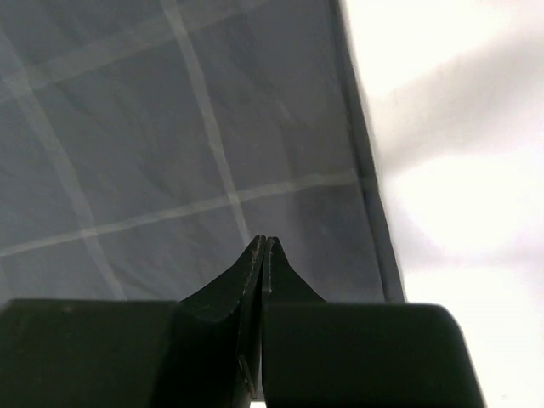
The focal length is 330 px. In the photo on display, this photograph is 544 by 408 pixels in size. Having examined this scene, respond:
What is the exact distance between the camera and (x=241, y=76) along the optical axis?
6.05 inches

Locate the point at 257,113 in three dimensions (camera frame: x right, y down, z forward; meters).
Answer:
(-0.011, -0.042, 0.159)

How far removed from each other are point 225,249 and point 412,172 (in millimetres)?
109

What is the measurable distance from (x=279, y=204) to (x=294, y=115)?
0.047 m

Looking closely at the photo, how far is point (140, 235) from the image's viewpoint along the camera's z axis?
0.649ft

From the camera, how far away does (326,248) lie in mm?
183

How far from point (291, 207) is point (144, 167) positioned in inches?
3.25

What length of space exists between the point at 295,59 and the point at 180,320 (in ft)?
0.447

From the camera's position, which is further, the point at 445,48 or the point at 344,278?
the point at 344,278

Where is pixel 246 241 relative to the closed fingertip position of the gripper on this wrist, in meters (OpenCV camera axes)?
(-0.013, 0.004, 0.039)

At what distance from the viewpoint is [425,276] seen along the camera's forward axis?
7.22 inches

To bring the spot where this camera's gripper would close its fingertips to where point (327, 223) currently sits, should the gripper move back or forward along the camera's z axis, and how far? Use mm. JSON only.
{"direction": "forward", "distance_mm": 28}

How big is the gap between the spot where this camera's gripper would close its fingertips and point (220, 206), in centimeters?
4.5

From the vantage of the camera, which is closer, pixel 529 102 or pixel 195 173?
pixel 529 102

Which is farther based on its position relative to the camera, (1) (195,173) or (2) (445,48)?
(1) (195,173)

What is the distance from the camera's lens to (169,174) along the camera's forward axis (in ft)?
0.587

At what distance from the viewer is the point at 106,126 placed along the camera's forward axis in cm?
17.3

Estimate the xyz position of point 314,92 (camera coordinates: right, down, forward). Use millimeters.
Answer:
(16, -50, 152)

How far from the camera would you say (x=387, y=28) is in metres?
0.139

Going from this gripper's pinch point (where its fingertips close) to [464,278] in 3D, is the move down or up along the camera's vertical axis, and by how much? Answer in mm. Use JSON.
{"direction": "down", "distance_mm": 23}

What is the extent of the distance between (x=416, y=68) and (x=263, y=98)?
6.9 cm

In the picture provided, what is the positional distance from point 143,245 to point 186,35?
0.394ft

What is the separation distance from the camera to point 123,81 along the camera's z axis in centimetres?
16.3

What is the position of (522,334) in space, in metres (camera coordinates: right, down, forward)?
(0.139, 0.076, 0.189)

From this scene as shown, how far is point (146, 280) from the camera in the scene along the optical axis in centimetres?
21.1
